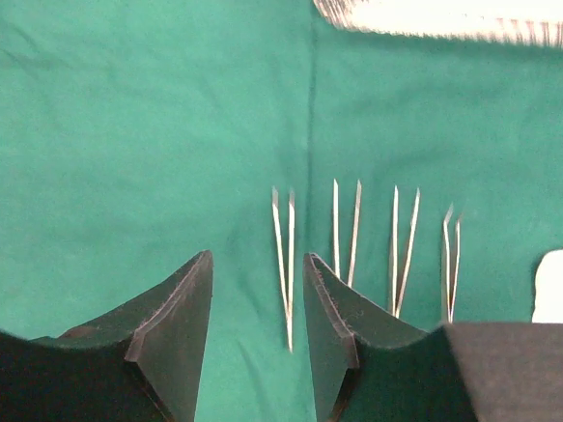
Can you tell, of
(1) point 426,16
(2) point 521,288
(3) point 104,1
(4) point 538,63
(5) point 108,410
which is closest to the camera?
(5) point 108,410

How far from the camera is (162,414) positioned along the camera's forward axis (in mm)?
84

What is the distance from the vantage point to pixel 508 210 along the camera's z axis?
291mm

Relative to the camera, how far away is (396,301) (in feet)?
0.94

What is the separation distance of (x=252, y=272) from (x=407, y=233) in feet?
0.38

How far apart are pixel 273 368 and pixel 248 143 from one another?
164 mm

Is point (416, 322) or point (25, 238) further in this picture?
point (416, 322)

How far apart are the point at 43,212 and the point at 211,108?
12.2 centimetres

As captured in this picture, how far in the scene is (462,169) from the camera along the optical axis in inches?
10.92

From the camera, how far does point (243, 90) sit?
24.0 centimetres

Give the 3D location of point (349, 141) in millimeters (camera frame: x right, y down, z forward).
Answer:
(46, -47, 258)

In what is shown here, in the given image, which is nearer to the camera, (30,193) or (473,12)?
(30,193)

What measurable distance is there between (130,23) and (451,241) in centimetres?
26.4

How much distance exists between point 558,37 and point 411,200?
0.15 metres

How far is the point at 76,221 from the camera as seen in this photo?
234mm

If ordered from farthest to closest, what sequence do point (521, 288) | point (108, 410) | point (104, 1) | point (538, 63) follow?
point (521, 288) > point (538, 63) > point (104, 1) > point (108, 410)

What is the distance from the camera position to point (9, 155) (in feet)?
0.72

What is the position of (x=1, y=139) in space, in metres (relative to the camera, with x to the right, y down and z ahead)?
(-0.166, -0.042, 0.219)

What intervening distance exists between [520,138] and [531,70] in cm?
4.9

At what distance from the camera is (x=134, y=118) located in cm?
23.1

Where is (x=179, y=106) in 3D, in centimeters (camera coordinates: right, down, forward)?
(-6.4, -6.5, 23.4)

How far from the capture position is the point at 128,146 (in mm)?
233

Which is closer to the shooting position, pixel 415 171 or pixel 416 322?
pixel 415 171
